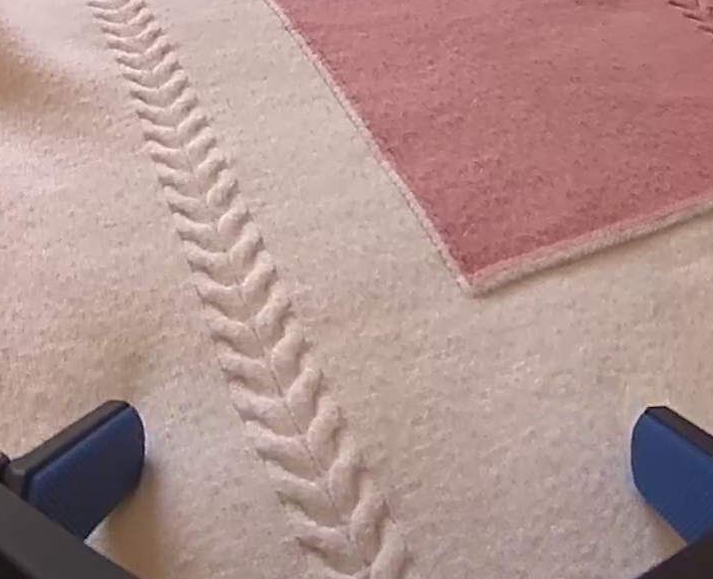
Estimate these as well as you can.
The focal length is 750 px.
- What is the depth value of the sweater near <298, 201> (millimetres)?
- The sweater near <298, 201> sits about 199 mm away.
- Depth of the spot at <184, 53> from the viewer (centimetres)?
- About 24.2 cm.
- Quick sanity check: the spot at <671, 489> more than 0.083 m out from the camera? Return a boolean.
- True
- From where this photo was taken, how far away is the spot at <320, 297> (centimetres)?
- That's 17.9 cm.
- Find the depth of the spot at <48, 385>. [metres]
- It's roughly 0.155 m from the lens.
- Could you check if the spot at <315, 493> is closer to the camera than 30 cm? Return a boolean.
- True
